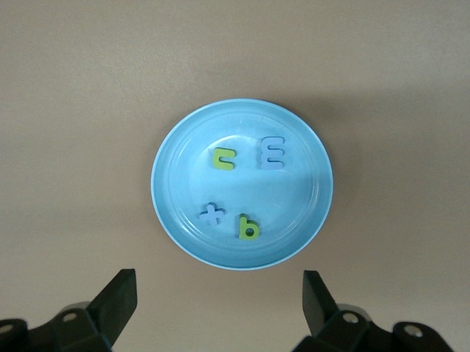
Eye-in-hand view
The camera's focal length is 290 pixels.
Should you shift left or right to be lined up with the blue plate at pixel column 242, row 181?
Right, as far as I can tell.
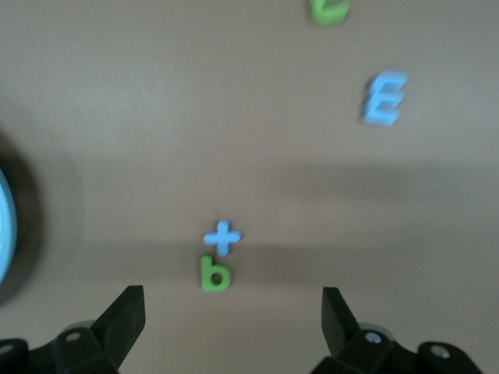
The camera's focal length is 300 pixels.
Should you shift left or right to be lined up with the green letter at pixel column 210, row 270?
Left, as far as I can tell.
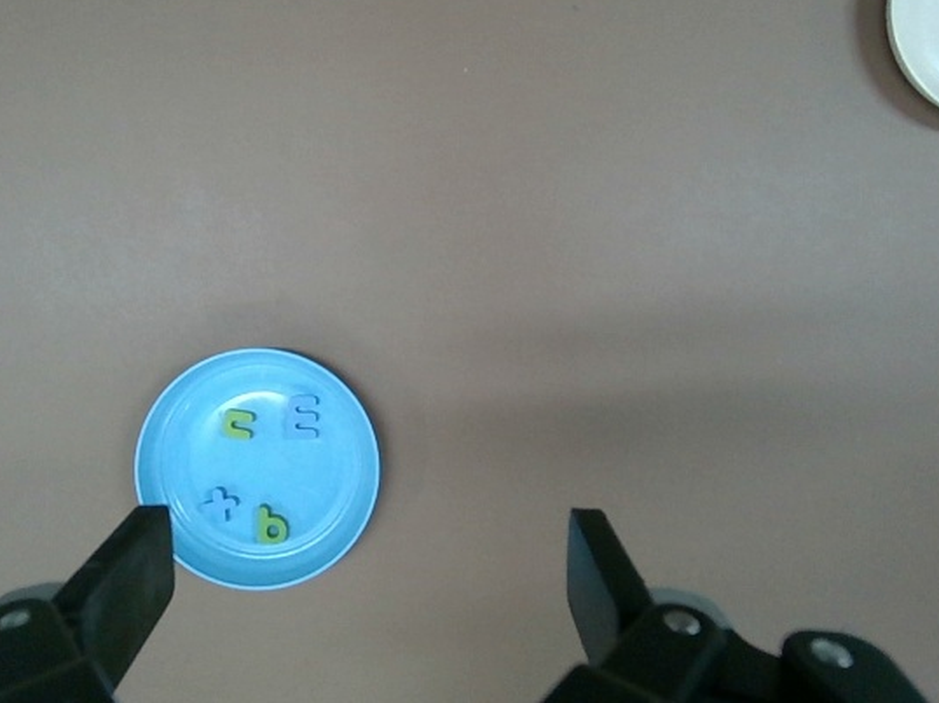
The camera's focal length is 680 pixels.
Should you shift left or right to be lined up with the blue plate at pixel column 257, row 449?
Left, as far as I can tell.
